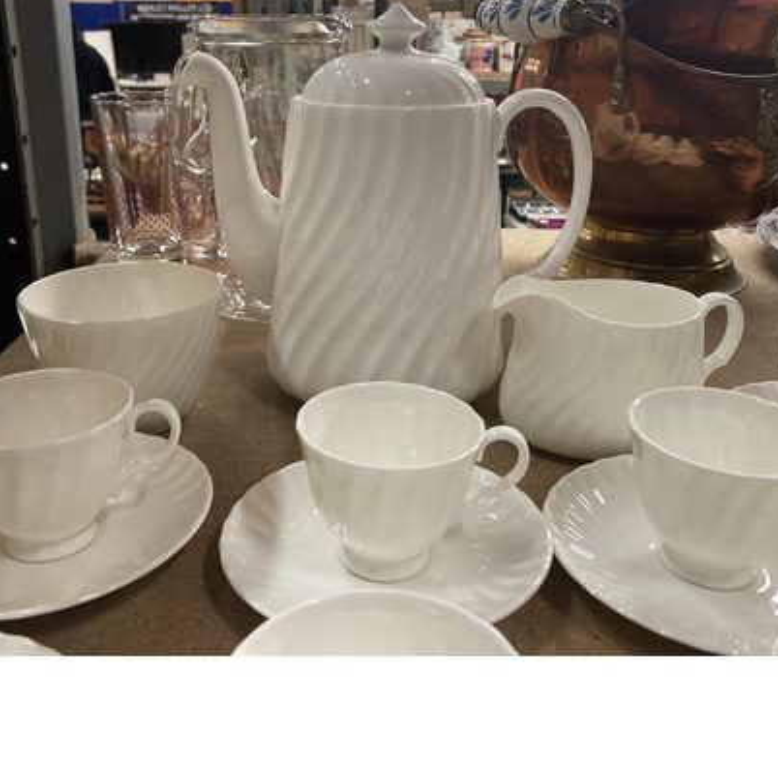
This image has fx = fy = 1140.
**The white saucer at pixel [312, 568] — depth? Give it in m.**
about 0.458 m

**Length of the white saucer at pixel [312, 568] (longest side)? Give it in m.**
about 0.133 m

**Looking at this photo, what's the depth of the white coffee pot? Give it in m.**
about 0.545 m

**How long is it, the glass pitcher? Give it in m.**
about 0.193 m

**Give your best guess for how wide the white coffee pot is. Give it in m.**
about 0.179 m

